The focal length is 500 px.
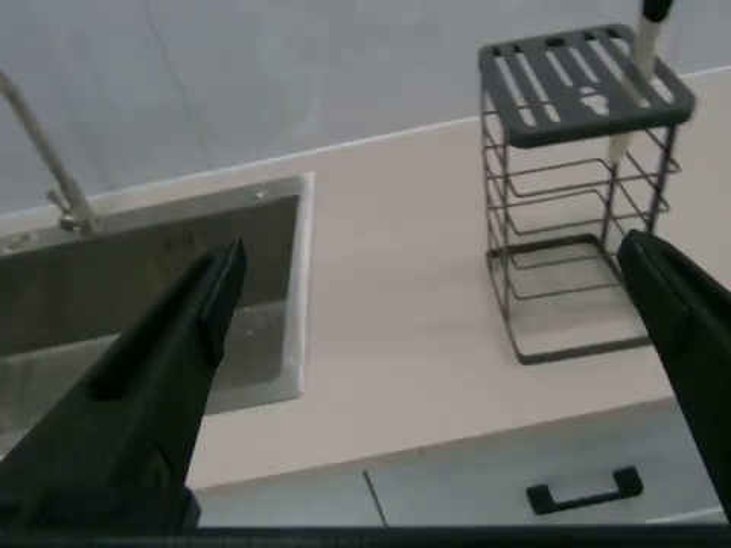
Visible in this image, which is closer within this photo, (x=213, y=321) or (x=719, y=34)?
(x=213, y=321)

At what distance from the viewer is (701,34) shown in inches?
29.87

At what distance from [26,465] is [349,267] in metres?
0.468

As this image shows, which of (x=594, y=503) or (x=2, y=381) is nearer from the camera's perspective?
(x=594, y=503)

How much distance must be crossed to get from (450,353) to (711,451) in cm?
32.3

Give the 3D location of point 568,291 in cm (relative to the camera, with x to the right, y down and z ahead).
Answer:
(18.2, 1.6, 43.4)

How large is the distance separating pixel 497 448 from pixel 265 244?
1.546 ft

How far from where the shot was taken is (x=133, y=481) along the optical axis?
0.073m

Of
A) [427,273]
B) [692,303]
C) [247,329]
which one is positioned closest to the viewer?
[692,303]

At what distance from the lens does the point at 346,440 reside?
1.189ft

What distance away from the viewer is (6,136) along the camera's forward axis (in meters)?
0.778

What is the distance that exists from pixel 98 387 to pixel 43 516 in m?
0.022

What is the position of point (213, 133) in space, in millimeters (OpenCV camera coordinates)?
(-237, -220, 796)

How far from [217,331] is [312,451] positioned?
0.277m

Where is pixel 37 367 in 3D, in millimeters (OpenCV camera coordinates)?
(-497, 143, 779)

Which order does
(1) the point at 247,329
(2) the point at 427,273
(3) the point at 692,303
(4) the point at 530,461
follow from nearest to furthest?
(3) the point at 692,303
(4) the point at 530,461
(2) the point at 427,273
(1) the point at 247,329

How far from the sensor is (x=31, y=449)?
7.2 centimetres

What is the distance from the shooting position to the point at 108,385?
0.084 meters

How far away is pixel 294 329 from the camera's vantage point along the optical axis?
47.1 cm

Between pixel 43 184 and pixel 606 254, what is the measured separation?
83.8cm

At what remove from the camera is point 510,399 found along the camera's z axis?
361 millimetres

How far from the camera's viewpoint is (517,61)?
0.351 metres

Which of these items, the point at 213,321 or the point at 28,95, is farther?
the point at 28,95
